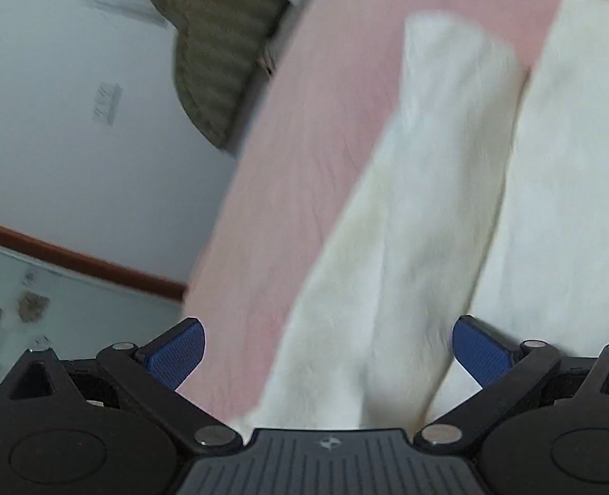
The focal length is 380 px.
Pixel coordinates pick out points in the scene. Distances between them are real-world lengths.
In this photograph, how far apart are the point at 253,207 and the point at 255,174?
0.069m

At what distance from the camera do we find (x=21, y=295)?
143.7 centimetres

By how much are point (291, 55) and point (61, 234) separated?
1.629 m

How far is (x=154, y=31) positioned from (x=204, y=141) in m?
0.506

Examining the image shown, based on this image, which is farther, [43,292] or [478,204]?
[43,292]

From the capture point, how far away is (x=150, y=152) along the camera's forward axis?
1.515m

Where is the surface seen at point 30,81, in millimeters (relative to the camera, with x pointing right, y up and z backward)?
(-1193, 687, -1233)

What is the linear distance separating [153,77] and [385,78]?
1.382 m

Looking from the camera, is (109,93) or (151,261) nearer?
(109,93)

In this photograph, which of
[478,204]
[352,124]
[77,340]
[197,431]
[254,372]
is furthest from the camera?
[77,340]

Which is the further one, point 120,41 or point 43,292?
point 43,292

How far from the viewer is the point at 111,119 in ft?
4.613

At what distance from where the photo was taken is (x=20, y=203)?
60.47 inches

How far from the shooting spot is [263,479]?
5.1 centimetres

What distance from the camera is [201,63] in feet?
4.241

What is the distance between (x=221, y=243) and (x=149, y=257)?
50.86 inches

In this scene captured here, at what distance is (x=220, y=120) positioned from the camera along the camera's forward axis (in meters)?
1.437

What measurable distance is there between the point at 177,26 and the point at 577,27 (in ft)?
4.697

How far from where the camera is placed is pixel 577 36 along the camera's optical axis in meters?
0.104

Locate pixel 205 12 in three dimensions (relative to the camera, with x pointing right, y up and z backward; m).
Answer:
(-0.372, 0.838, -1.174)

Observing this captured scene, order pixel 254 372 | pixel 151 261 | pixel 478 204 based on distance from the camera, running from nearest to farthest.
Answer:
pixel 478 204 → pixel 254 372 → pixel 151 261

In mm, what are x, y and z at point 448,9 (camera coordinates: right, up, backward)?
(85, 144, -189)

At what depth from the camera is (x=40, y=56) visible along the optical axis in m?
1.186
